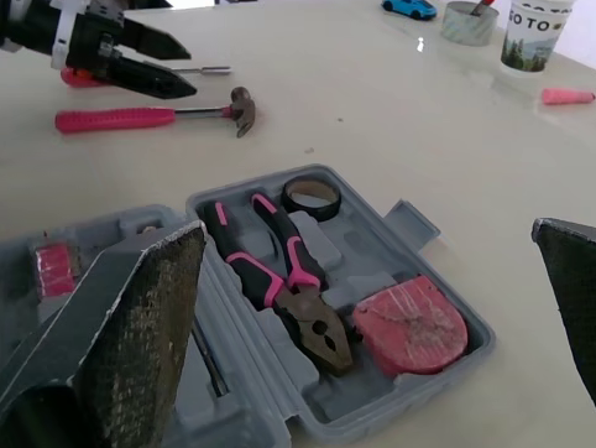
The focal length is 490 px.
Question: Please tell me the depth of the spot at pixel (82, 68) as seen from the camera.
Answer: 42.3 cm from the camera.

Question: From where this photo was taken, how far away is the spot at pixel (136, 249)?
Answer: About 7.6 cm from the camera.

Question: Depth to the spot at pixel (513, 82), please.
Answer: Approximately 60.4 cm.

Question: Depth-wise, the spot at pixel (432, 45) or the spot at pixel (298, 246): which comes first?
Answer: Looks like the spot at pixel (298, 246).

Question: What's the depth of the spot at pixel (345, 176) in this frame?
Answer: Its depth is about 39.9 cm.

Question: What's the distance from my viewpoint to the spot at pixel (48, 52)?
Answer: I'd say 41.8 cm.

